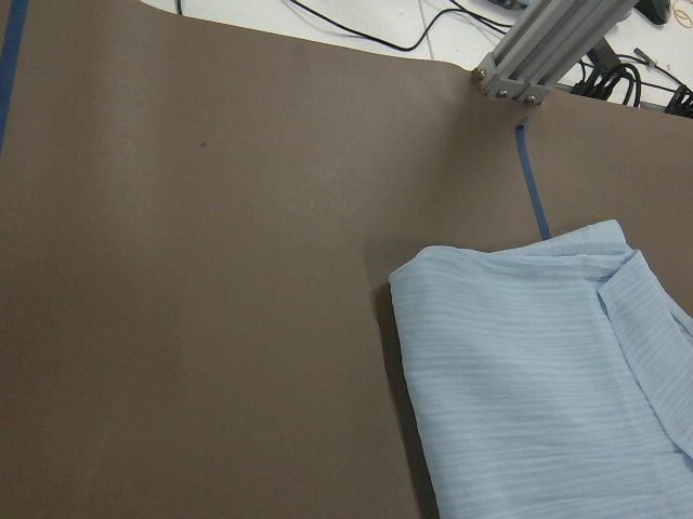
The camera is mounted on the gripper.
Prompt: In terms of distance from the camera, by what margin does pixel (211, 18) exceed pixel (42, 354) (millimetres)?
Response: 270 millimetres

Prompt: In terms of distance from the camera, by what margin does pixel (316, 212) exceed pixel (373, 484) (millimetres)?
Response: 59 millimetres

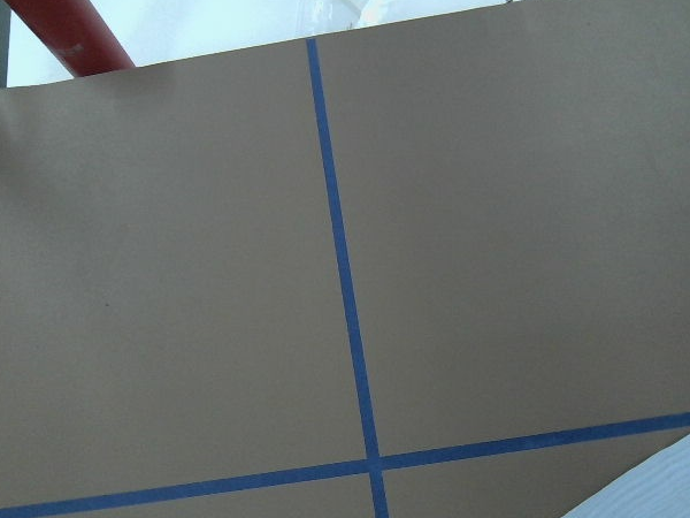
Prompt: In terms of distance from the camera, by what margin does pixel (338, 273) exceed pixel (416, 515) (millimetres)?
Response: 62 millimetres

